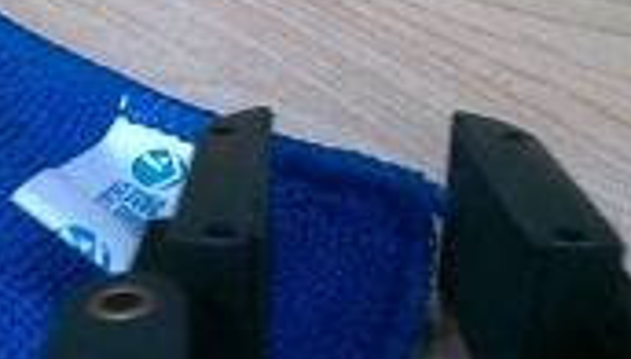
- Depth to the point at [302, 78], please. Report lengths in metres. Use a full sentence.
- The point at [302, 78] sits 0.126 metres from the camera.
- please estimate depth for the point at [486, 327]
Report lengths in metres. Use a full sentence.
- The point at [486, 327] sits 0.083 metres from the camera.
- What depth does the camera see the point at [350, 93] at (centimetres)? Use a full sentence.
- The point at [350, 93] is at a depth of 12.5 centimetres.
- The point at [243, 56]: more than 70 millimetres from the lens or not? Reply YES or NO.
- YES.
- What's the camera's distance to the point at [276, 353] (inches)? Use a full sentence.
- The estimated depth of the point at [276, 353] from the camera is 3.5 inches.
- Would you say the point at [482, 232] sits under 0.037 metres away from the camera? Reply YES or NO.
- NO.
